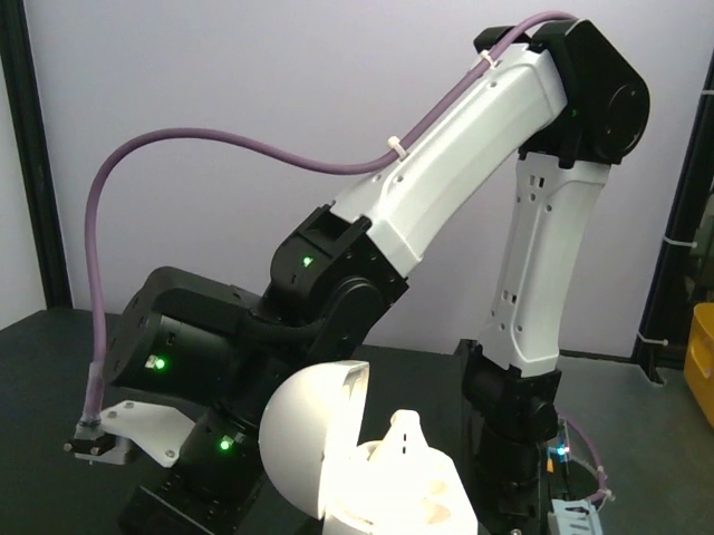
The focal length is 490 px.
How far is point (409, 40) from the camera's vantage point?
0.68 meters

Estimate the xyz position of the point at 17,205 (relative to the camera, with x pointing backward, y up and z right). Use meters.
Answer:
(-0.817, 0.100, -0.545)

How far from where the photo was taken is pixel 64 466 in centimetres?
51.3

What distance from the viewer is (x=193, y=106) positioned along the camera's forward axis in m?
0.76

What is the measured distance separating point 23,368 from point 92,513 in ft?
1.05

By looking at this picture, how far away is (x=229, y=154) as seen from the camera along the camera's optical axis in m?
0.78

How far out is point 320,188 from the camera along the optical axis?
76.9 centimetres

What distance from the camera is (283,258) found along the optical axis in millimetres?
321

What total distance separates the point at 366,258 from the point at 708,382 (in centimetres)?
56.1

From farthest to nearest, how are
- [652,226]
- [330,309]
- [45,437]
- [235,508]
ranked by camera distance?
1. [652,226]
2. [45,437]
3. [235,508]
4. [330,309]

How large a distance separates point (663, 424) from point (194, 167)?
2.546ft

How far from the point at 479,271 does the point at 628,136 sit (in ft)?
1.37

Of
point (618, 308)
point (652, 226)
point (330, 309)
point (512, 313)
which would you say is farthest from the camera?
point (618, 308)

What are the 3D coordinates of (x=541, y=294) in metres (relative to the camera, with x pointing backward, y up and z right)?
(-0.406, -0.023, 0.159)

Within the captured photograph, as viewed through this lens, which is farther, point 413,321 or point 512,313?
point 413,321

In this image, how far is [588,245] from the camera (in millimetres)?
720

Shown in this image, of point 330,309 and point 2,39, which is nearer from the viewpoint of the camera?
point 330,309

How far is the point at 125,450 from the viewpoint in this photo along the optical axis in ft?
1.05

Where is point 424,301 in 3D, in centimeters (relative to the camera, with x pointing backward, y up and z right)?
(-79.4, -5.6, 11.2)

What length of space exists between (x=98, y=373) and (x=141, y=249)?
22.81 inches

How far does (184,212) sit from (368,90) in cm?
36.1

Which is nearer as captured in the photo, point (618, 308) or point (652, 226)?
point (652, 226)

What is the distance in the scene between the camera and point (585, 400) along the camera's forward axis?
0.65 meters
